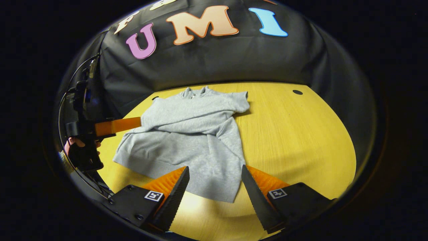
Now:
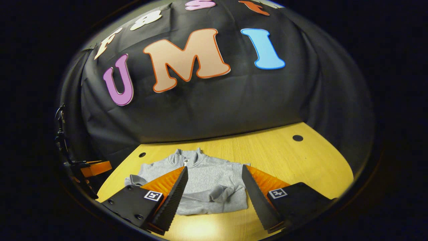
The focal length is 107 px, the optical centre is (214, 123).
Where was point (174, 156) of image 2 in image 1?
[184, 91]
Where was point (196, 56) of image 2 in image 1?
[210, 22]
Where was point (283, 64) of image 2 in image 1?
[285, 34]
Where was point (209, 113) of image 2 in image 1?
[218, 60]
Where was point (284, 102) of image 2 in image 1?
[286, 62]
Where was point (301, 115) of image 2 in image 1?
[303, 77]
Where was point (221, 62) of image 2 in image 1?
[231, 26]
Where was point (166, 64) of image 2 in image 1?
[186, 27]
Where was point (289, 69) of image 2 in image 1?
[291, 39]
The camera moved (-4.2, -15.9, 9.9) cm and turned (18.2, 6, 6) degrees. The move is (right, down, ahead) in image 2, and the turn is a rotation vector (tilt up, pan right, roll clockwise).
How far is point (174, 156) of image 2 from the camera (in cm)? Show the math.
Match in image 1: (184, 91)
Lens distortion: too large to triangulate
Estimated depth ≈ 43.4 cm
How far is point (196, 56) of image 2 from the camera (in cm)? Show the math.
Match in image 1: (210, 22)
Lens distortion: too large to triangulate
Estimated depth ≈ 38.4 cm
